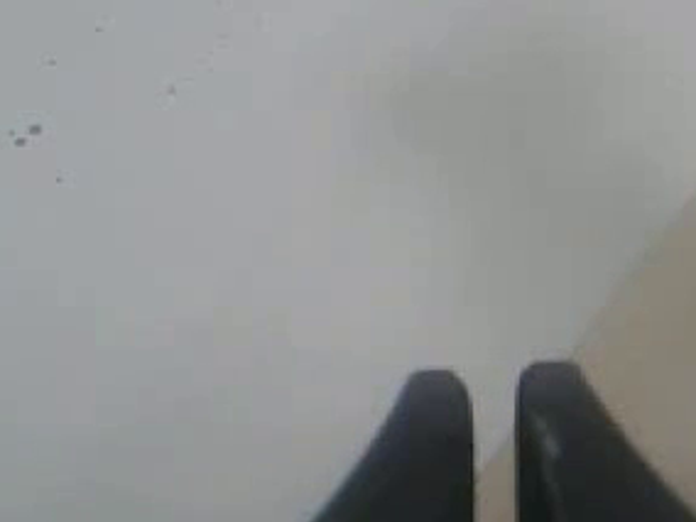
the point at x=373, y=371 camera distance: 0.687 meters
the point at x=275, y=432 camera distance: 0.681 meters
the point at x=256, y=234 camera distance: 0.655 meters
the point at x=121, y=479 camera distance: 0.665 meters
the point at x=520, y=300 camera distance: 0.698 meters
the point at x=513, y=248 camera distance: 0.688 meters
